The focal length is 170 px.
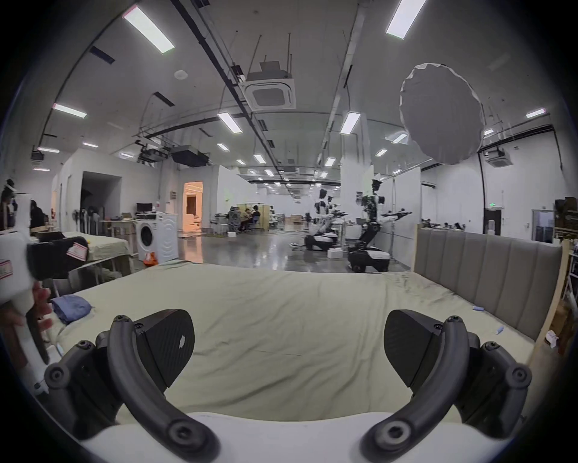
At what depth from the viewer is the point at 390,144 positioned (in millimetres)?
7232

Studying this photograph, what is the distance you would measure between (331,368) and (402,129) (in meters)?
9.231

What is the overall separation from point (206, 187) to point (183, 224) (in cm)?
212.3

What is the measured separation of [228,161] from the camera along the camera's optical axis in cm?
846.4

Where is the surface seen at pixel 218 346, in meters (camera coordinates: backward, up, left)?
(-0.392, -0.328, 0.202)

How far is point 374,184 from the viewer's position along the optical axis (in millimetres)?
2614

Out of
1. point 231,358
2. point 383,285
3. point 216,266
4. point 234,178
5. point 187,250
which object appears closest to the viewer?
point 231,358

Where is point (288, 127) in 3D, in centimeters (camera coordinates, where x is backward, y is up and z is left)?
(-732.9, 504.9, -0.4)

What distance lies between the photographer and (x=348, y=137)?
5.933m

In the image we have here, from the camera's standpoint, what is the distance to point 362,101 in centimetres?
474.4

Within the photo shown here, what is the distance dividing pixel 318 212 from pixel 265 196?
4.850m

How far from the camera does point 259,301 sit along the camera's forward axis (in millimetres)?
706

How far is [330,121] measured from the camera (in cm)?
508.6

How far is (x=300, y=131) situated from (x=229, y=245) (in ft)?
21.306

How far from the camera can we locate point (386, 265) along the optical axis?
8.104 ft

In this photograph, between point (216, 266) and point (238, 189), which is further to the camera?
point (238, 189)

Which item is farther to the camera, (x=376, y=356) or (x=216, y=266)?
(x=216, y=266)

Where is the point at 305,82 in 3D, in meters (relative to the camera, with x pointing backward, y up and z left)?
(-4.226, 4.908, -0.538)

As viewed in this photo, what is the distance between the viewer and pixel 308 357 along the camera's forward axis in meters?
0.385

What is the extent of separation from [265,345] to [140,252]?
313.4 cm

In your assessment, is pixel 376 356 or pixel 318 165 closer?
pixel 376 356

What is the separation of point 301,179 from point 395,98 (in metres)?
6.104

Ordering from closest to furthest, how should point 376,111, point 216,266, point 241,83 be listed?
point 216,266 → point 241,83 → point 376,111
